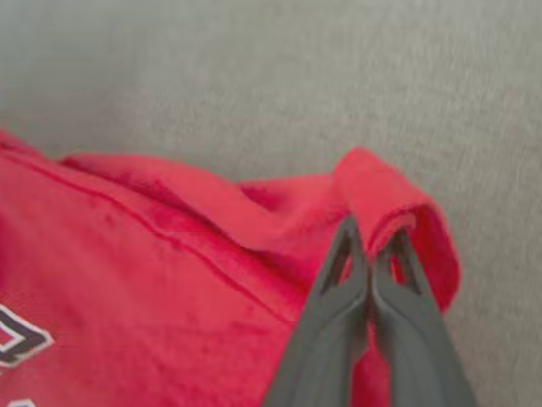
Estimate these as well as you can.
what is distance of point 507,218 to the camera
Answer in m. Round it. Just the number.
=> 0.17
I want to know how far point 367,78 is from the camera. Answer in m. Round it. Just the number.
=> 0.22
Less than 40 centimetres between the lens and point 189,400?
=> Yes
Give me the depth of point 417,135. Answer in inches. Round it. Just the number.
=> 8
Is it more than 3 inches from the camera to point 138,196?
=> Yes
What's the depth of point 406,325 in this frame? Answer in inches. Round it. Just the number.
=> 3
